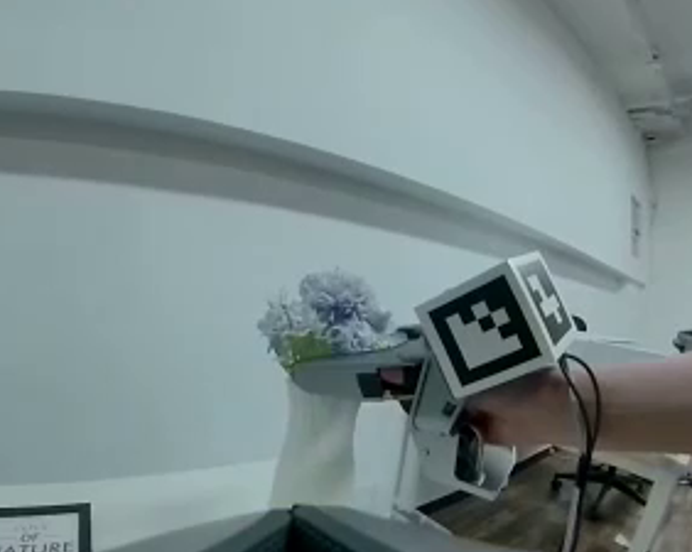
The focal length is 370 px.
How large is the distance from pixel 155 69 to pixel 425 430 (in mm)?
955

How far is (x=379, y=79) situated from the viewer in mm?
1201

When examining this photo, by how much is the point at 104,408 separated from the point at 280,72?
3.412ft

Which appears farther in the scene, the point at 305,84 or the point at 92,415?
the point at 305,84

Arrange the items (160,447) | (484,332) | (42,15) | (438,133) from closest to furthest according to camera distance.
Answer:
(484,332), (42,15), (160,447), (438,133)

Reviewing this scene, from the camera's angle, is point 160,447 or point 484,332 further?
point 160,447

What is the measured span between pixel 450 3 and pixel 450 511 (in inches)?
93.52

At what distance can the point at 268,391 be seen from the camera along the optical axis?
1.091 metres

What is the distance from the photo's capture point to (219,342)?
99.6cm

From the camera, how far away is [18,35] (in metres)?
0.574

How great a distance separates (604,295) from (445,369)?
3.380m

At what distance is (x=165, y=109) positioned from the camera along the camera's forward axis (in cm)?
79.3

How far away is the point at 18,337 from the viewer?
679 millimetres

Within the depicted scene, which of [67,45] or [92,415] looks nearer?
[67,45]

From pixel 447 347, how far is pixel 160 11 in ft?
3.422

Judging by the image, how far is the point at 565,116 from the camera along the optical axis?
2130 millimetres

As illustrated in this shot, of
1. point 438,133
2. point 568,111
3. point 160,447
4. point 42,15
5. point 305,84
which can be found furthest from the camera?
point 568,111

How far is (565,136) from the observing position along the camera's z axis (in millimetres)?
2110

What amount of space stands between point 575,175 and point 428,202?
134.4 centimetres

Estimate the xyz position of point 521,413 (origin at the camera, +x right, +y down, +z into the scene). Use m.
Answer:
(0.120, 0.089, 0.231)

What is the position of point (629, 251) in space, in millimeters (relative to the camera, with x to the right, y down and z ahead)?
(2531, -274, 2995)

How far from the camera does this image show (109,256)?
820mm

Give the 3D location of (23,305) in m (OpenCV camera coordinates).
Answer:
(-0.768, 0.051, 0.691)
